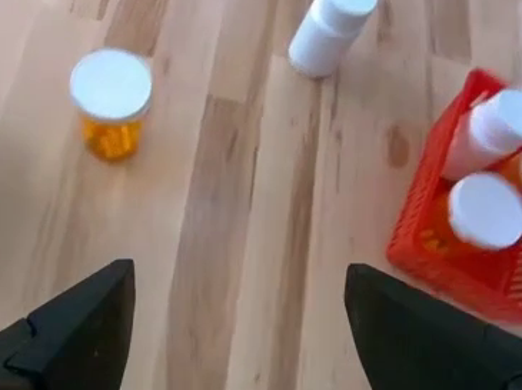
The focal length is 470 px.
Do we move right or left to line up with the basket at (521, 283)?
Going by the photo, right.
Up or down, going by the wrist camera, to point the end effector at the white pill bottle at (342, 7)?
Needs to go up.
Would the gripper have to move left or right to meet the white pill bottle at (342, 7)?
Right, I think.
